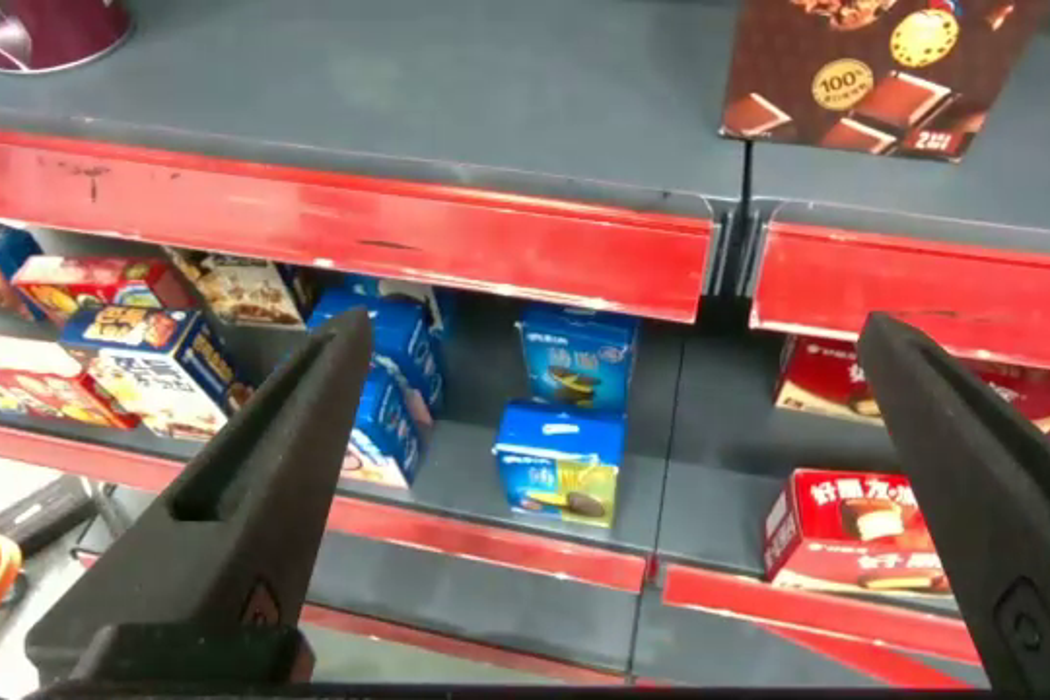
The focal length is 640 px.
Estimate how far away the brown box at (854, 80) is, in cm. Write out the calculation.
Real size ≈ 8.4 cm
Edge pixels: (730, 80), (1004, 80)
Size in the image = 1004 − 730 = 274 px
Distance from the camera = focal length × real size / size in the image = 640 × 8.4 / 274 = 19.6 cm
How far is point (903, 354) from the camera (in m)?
0.11
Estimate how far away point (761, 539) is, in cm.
54.9
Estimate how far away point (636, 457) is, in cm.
60.1
